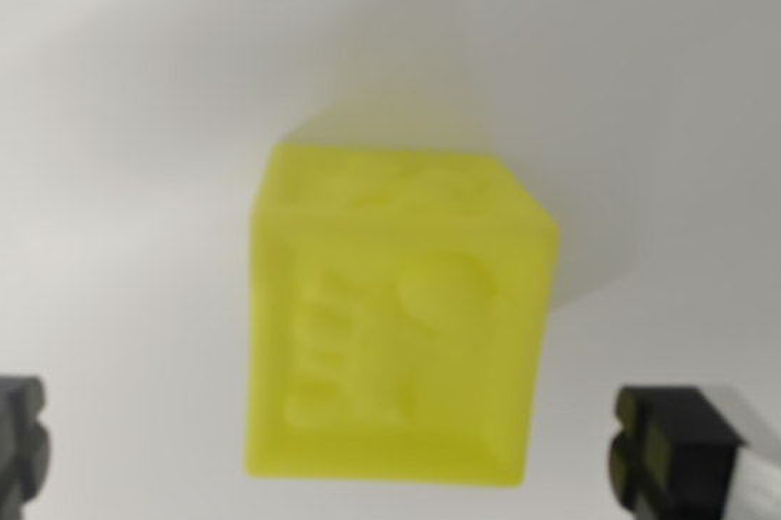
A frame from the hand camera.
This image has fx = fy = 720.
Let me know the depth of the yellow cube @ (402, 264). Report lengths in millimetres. roughly 125 millimetres
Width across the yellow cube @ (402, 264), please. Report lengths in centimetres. roughly 5.1 centimetres
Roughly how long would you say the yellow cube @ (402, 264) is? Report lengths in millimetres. roughly 72 millimetres
